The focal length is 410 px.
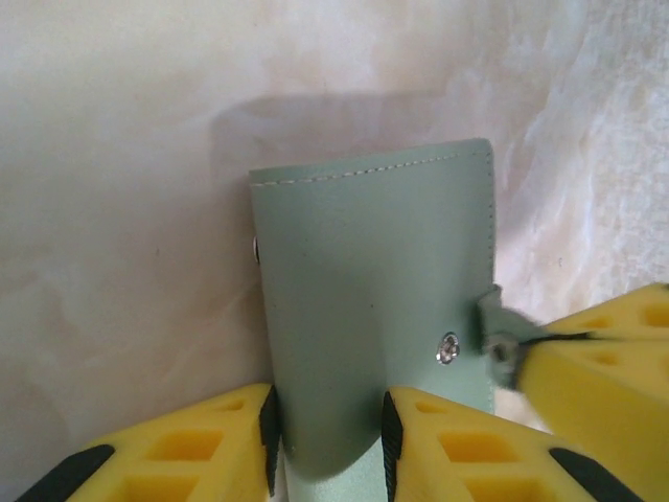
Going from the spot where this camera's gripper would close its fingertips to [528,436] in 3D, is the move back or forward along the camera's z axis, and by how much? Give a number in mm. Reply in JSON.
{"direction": "back", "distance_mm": 27}

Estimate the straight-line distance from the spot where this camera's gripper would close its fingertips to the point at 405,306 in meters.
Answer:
0.028

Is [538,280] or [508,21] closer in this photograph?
[508,21]

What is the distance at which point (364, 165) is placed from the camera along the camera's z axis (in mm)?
82

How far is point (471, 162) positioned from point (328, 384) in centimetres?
6.5

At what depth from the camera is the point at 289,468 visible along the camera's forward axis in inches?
3.56

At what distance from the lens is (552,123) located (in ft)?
0.564

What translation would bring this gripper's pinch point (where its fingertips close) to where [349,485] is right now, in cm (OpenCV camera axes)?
(0.4, 1.9, 0.1)

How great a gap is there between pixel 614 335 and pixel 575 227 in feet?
0.438

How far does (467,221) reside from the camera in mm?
106

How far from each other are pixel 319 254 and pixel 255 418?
32 millimetres

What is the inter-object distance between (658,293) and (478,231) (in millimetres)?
44

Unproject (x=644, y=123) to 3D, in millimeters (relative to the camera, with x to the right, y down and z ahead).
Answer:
(198, -82, 255)

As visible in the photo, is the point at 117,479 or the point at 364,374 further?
the point at 364,374

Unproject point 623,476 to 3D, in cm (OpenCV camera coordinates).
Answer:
(5.5, 4.1, 7.5)

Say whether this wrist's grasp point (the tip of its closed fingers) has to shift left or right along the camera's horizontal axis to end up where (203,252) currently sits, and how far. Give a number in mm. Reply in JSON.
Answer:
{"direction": "left", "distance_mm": 25}

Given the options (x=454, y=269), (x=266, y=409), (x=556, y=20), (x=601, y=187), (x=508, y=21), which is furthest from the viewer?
(x=601, y=187)

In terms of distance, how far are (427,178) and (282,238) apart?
0.039 meters

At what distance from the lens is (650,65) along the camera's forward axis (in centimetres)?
24.5

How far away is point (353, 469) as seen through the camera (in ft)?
0.310

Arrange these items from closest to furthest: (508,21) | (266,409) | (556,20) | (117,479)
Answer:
(117,479) → (266,409) → (508,21) → (556,20)

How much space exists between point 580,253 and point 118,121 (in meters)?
0.222

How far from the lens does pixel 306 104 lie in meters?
0.092

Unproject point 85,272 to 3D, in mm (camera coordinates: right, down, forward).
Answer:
(-40, 3, 68)

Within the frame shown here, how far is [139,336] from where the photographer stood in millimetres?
75

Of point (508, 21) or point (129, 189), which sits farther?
point (508, 21)

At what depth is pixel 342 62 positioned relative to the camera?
96 millimetres
